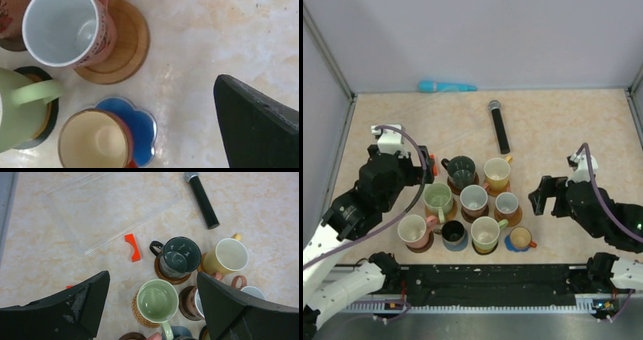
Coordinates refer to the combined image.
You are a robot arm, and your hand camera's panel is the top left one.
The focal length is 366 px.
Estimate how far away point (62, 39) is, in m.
0.347
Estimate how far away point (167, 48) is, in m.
0.361
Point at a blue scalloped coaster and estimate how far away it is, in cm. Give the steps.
Pixel: (141, 124)
Endpoints: (113, 97), (154, 153)
Span in the image = sqrt((154 - 113)^2 + (153 - 97)^2) = 69 px
Actual span ≈ 6.6 cm
Depth = focal length * actual span / span in the image = 366 * 6.6 / 69 = 35.0 cm
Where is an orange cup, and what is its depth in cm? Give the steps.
Pixel: (99, 147)
Endpoints: (57, 143), (131, 154)
Span in the image = sqrt((131 - 57)^2 + (154 - 143)^2) = 75 px
Actual span ≈ 6.6 cm
Depth = focal length * actual span / span in the image = 366 * 6.6 / 75 = 32.2 cm
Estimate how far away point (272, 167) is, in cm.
9.7
